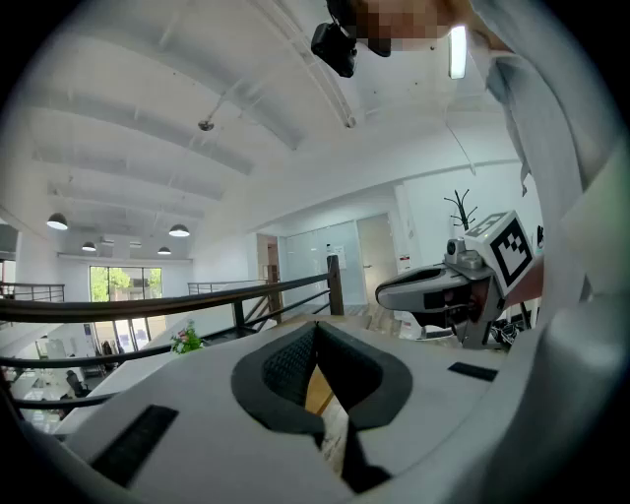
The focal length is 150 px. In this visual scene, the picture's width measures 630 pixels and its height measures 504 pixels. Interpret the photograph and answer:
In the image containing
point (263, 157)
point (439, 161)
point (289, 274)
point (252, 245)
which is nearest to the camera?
point (439, 161)

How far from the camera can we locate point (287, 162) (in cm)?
333.3

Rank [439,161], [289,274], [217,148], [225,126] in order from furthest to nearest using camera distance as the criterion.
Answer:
[289,274] → [217,148] → [225,126] → [439,161]

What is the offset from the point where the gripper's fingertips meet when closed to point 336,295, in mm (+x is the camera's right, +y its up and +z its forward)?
(368, -785, 2471)

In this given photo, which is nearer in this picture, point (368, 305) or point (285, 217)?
point (285, 217)

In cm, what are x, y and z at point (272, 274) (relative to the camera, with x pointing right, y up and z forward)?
(-103.0, -59.9, 345.1)

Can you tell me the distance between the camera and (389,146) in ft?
7.222

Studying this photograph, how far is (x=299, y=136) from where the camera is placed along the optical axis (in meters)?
2.970

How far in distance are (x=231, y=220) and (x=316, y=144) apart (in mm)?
3334

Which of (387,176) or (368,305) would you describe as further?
(368,305)

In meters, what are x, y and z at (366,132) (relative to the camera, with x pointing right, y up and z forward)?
(1.019, 2.318, 2.407)

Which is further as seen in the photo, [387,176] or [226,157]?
[226,157]

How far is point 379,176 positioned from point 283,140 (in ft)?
7.201

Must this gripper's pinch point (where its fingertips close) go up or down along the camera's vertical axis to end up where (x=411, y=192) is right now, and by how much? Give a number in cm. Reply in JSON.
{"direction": "up", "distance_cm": 96.8}

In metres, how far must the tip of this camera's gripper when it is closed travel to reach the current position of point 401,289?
0.096

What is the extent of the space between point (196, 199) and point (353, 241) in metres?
5.602

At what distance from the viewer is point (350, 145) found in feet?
8.464

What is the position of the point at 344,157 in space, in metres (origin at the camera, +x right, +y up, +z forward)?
(0.576, 1.846, 2.662)

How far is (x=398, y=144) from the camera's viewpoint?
211.2cm

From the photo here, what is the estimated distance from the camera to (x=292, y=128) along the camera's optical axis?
107.60 inches

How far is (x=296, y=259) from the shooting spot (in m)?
5.570

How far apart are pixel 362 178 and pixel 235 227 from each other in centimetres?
375.8

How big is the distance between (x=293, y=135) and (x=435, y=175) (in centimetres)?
302.2

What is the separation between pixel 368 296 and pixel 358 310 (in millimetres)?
712

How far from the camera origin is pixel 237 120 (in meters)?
2.272

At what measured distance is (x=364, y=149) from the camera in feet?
8.017

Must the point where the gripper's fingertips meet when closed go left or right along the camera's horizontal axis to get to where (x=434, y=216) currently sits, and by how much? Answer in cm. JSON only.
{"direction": "right", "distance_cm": 181.3}
